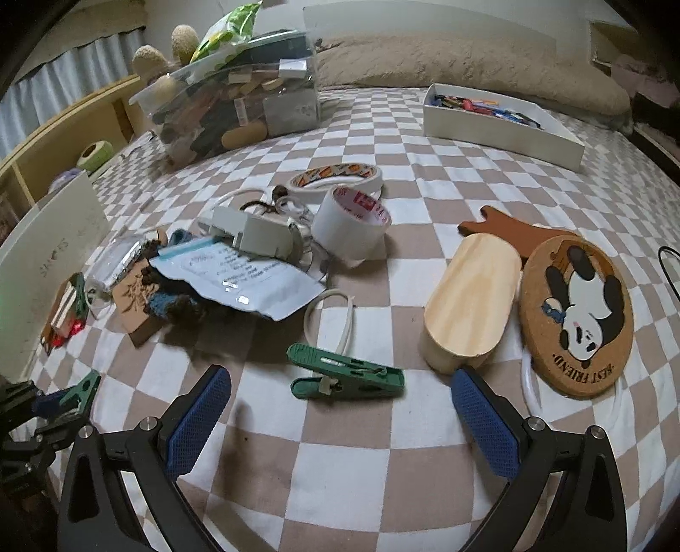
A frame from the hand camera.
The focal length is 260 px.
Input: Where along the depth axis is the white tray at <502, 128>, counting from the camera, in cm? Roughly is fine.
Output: 27 centimetres.
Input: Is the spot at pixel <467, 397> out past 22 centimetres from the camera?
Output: No.
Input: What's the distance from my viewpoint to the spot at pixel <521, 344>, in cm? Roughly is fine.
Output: 12 centimetres.
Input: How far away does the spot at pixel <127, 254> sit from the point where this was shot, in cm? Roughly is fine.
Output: 20 centimetres.
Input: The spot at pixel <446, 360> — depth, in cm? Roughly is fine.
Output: 11 centimetres.
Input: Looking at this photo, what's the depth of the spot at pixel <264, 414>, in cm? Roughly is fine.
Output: 11 centimetres.
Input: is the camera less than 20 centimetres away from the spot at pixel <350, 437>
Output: Yes.
